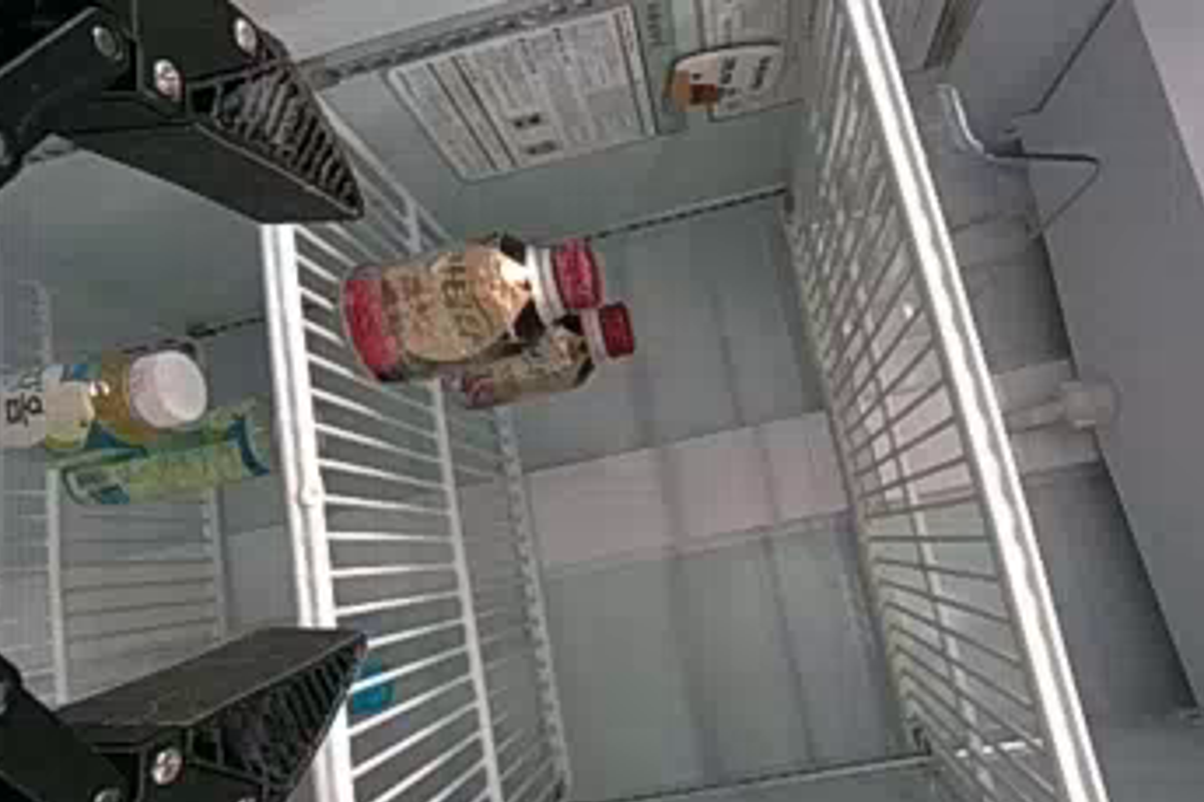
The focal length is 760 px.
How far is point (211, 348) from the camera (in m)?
0.700
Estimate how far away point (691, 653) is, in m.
0.622
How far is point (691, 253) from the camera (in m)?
0.676
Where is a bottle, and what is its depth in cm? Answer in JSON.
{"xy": [446, 309], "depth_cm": 37.9}
